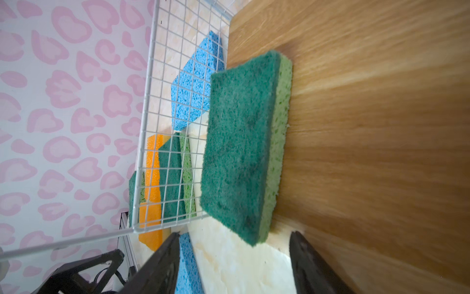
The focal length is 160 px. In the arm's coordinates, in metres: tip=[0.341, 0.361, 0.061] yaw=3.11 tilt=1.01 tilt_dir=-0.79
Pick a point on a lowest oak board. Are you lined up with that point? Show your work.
Lowest oak board: pixel (374, 191)
Spot straight below the gripper: (249, 235)
Offset right in the picture ≈ 0.061 m
Offset up in the picture ≈ 0.028 m
Picture right, in the arm's axes = (cos(yaw), sin(yaw)) = (cos(3.11), sin(3.11)) = (-1.000, 0.032)
Picture up, in the arm's axes = (-sin(yaw), cos(yaw)) = (-0.032, -1.000)
Move = offset right * picture right + offset up * picture up = 0.061 * (-1.000, 0.032) + 0.028 * (-0.032, -1.000) = (-0.062, -0.026) m
Target = tip + move = (0.341, 0.361) + (-0.062, -0.026) = (0.279, 0.335) m
Length of the move = sqrt((-0.062)^2 + (-0.026)^2) = 0.067 m
Lined up (within 0.02 m)? 0.067 >= 0.02, so no
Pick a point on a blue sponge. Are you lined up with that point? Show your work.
Blue sponge: pixel (183, 95)
Spot straight below the gripper: (249, 235)
Offset right in the picture ≈ -0.138 m
Offset up in the picture ≈ 0.142 m
Picture right, in the arm's axes = (cos(yaw), sin(yaw)) = (cos(3.11), sin(3.11)) = (-1.000, 0.032)
Picture up, in the arm's axes = (-sin(yaw), cos(yaw)) = (-0.032, -1.000)
Move = offset right * picture right + offset up * picture up = -0.138 * (-1.000, 0.032) + 0.142 * (-0.032, -1.000) = (0.133, -0.146) m
Target = tip + move = (0.341, 0.361) + (0.133, -0.146) = (0.474, 0.215) m
Length of the move = sqrt(0.133^2 + (-0.146)^2) = 0.197 m
Lined up (within 0.02 m)? 0.197 >= 0.02, so no
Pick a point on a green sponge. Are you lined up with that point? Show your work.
Green sponge: pixel (250, 90)
Spot straight below the gripper: (249, 235)
Offset right in the picture ≈ 0.005 m
Offset up in the picture ≈ 0.089 m
Picture right, in the arm's axes = (cos(yaw), sin(yaw)) = (cos(3.11), sin(3.11)) = (-1.000, 0.032)
Picture up, in the arm's axes = (-sin(yaw), cos(yaw)) = (-0.032, -1.000)
Move = offset right * picture right + offset up * picture up = 0.005 * (-1.000, 0.032) + 0.089 * (-0.032, -1.000) = (-0.008, -0.089) m
Target = tip + move = (0.341, 0.361) + (-0.008, -0.089) = (0.333, 0.272) m
Length of the move = sqrt((-0.008)^2 + (-0.089)^2) = 0.089 m
Lined up (within 0.02 m)? 0.089 >= 0.02, so no
